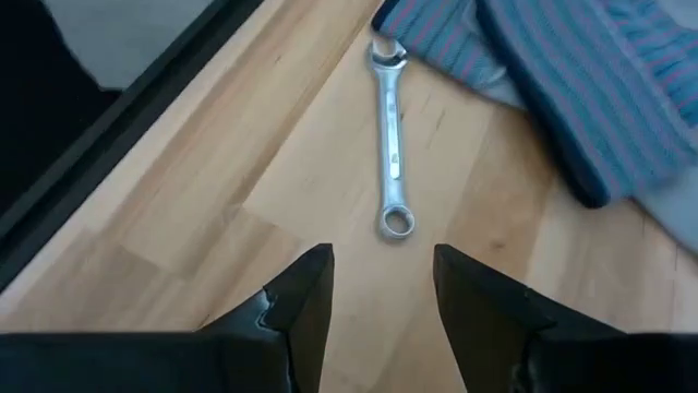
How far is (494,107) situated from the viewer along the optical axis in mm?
198

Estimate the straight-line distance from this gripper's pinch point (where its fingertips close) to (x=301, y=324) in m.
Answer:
0.047

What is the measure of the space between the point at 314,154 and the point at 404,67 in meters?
0.074

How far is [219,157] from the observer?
0.517 feet

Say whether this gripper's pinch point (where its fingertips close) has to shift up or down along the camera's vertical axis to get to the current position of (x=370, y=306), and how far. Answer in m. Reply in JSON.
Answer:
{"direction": "down", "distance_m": 0.027}

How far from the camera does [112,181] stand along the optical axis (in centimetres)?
14.5

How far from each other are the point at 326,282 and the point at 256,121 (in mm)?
103

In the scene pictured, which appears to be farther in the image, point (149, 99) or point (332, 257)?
point (149, 99)

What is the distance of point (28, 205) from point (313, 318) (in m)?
0.132

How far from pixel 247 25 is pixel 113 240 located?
123mm

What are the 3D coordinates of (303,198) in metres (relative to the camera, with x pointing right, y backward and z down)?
(-0.021, -0.160, 0.000)

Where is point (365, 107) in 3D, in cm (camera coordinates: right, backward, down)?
(0.8, -18.2, -4.7)

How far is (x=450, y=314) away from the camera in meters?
0.091

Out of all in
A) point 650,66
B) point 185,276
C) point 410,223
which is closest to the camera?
point 185,276

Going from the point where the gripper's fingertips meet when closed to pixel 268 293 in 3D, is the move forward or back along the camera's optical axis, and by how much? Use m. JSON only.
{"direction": "back", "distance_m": 0.037}

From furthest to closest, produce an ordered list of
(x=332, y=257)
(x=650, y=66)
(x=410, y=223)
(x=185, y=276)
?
(x=650, y=66) > (x=410, y=223) > (x=185, y=276) > (x=332, y=257)

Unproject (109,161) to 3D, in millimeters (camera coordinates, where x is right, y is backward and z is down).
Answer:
(-102, -148, -16)

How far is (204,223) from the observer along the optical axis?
14.7 centimetres

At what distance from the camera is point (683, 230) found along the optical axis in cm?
18.9

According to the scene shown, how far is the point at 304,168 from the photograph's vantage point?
16.4 centimetres

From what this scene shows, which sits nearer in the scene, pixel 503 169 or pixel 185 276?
pixel 185 276

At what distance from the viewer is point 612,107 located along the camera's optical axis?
0.185 metres

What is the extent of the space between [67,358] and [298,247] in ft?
0.383

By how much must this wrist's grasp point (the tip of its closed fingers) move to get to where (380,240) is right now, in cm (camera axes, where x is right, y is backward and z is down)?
(0.3, -5.1, 0.1)

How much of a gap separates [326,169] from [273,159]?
0.025m

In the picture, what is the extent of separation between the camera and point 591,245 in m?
0.180

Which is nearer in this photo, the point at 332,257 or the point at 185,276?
the point at 332,257
